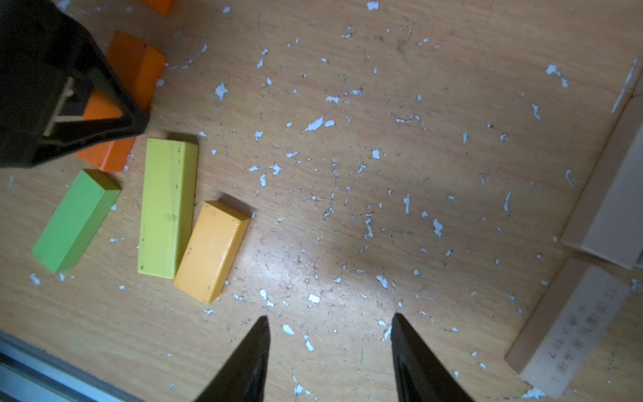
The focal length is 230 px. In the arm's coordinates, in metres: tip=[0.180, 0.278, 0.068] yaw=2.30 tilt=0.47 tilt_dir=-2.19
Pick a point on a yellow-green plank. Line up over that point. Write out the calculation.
Yellow-green plank: at (169, 208)
Where the gripper would land: (334, 277)
Error right in the image ≈ -0.114 m
Error up in the image ≈ 0.044 m
Image right, in the arm's axes = (cos(yaw), sin(yaw)) = (cos(2.30), sin(2.30)) = (-0.666, 0.746)
Image up, in the arm's axes = (-sin(yaw), cos(yaw)) = (-0.746, -0.666)
Move = error right × image right + error up × image up = -0.114 × (-0.666, 0.746) + 0.044 × (-0.746, -0.666) = (0.043, -0.114) m
Goal = tip + move = (0.180, 0.278) + (0.043, -0.114) = (0.223, 0.164) m
Distance to move = √(0.043² + (-0.114)²) = 0.122 m
Lined up before moving (within 0.02 m)? 0.122 ≥ 0.02, so no
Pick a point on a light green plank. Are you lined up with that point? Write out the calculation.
Light green plank: at (77, 223)
Where the gripper would land: (334, 277)
Error right in the image ≈ -0.190 m
Error up in the image ≈ 0.033 m
Image right, in the arm's axes = (cos(yaw), sin(yaw)) = (cos(2.30), sin(2.30)) = (-0.666, 0.746)
Image up, in the arm's axes = (-sin(yaw), cos(yaw)) = (-0.746, -0.666)
Move = error right × image right + error up × image up = -0.190 × (-0.666, 0.746) + 0.033 × (-0.746, -0.666) = (0.102, -0.164) m
Goal = tip + move = (0.180, 0.278) + (0.102, -0.164) = (0.282, 0.114) m
Distance to move = √(0.102² + (-0.164)²) = 0.193 m
Lined up (within 0.02 m)? 0.193 ≥ 0.02, so no
